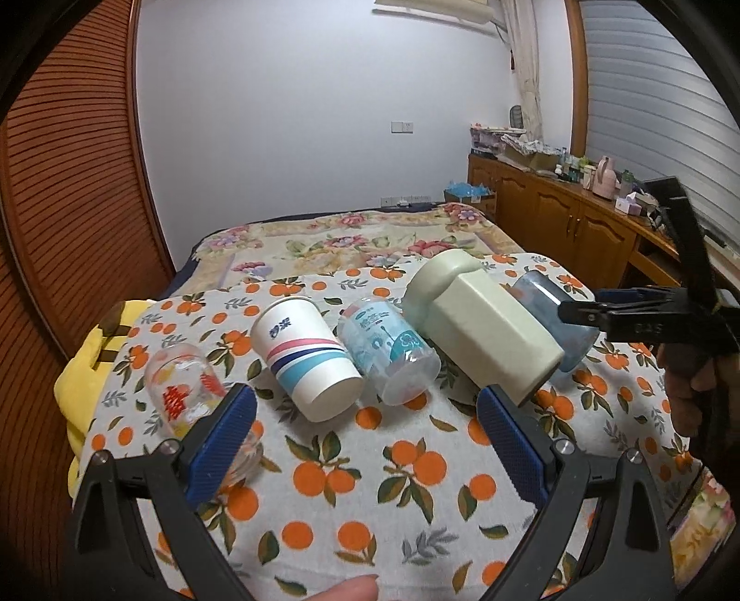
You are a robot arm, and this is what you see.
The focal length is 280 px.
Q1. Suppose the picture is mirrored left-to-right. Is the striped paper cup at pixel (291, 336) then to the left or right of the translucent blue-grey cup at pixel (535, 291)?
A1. Right

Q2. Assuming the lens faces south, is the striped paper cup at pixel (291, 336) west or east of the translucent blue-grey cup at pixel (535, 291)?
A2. East

